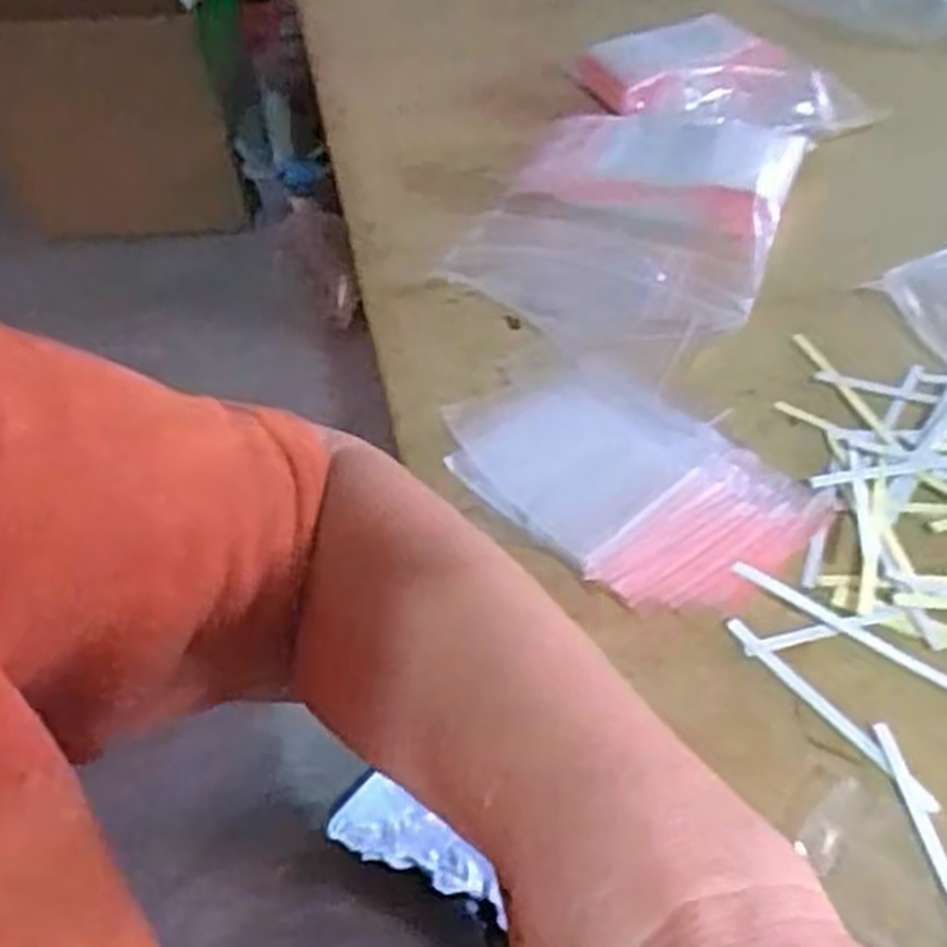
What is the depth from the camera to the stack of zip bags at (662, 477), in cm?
44.2
